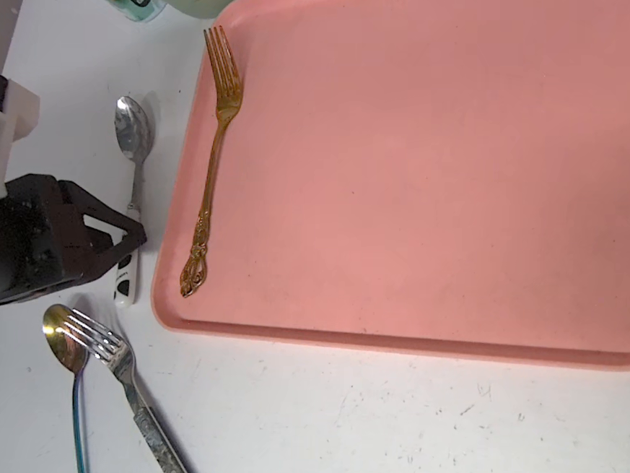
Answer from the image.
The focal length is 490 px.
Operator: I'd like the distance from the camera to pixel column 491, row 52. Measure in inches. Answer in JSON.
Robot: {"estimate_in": 12.5}
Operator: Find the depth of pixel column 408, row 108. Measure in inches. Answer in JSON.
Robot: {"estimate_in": 13.6}
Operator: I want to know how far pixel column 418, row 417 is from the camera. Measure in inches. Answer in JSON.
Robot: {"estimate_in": 11.0}
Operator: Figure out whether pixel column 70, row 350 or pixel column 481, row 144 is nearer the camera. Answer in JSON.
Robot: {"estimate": "pixel column 481, row 144"}
